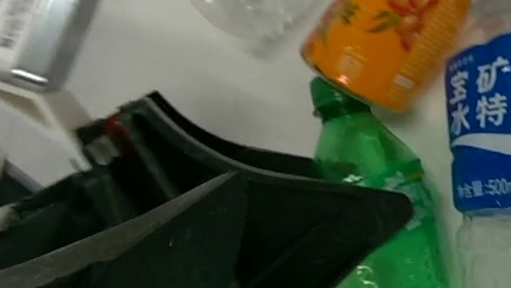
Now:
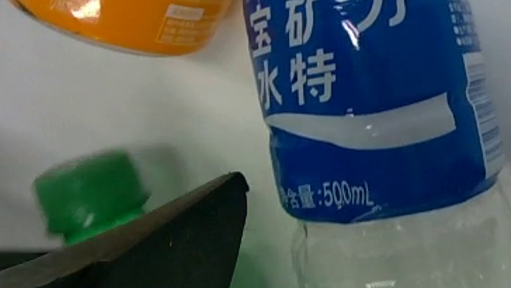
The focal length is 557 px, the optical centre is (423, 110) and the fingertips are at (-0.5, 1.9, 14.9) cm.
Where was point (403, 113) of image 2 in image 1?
out of view
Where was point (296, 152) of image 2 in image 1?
[473, 159]
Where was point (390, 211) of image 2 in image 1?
out of view
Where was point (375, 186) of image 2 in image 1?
out of view
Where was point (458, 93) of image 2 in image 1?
out of view
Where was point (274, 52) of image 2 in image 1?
[467, 97]
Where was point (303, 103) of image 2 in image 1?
[484, 126]
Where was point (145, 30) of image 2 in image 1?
[381, 89]
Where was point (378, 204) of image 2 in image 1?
out of view
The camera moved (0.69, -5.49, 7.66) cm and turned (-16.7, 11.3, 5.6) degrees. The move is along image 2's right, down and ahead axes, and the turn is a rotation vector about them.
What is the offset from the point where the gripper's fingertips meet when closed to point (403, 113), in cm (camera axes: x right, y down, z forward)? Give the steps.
Match in image 1: out of view, so can't triangulate
Depth ≈ 13.0 cm
Right of the camera = (x - centre x) * depth / focal length = (403 - 423) * 13.0 / 557 = -0.5 cm
Down from the camera = (y - centre y) * depth / focal length = (113 - 110) * 13.0 / 557 = 0.1 cm
Offset = (right, down, depth) - fingertips = (-0.5, 0.1, 13.0) - (-0.5, 1.9, 14.9) = (0.0, -1.8, -1.9) cm
Between the fingers? no
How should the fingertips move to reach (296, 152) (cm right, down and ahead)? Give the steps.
Match in image 1: (473, 159)
Lens distortion: small
Corrected for the turn = (473, 159) rotated by (16.7, -11.3, -5.6) degrees = (359, -5)
Disparity in y = -5 - 152 = -157 px
Pixels from centre = -5 - 110 = -115 px
Depth = (focal length * move down - pixels from centre * move ahead) / disparity = (557 * (-5.49) - (-115) * 7.66) / (-157) = (-3057.93 - (-880.9)) / (-157) = -2177.03 / (-157) = 13.9 cm
Right of the camera = (x - centre x) * depth / focal length = (296 - 423) * 13.9 / 557 = -3.2 cm
Down from the camera = (y - centre y) * depth / focal length = (152 - 110) * 13.9 / 557 = 1.0 cm
Offset = (right, down, depth) - fingertips = (-3.2, 1.0, 13.9) - (-0.5, 1.9, 14.9) = (-2.7, -0.9, -1.0) cm
Between the fingers? maybe
